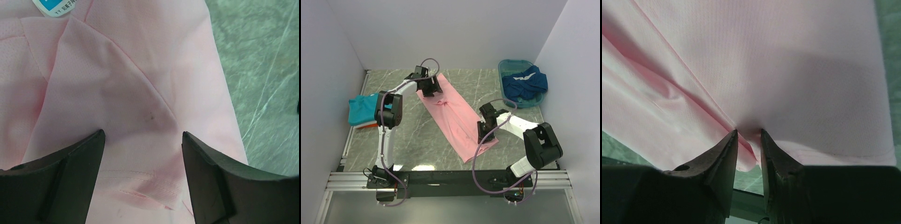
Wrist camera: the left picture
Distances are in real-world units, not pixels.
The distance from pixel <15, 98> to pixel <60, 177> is 68 millimeters.
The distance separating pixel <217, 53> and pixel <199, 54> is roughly 28 millimeters.
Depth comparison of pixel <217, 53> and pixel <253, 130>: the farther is pixel <253, 130>.
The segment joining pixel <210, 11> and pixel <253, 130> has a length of 227 millimeters.
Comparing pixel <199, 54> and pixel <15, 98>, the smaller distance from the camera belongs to pixel <15, 98>.
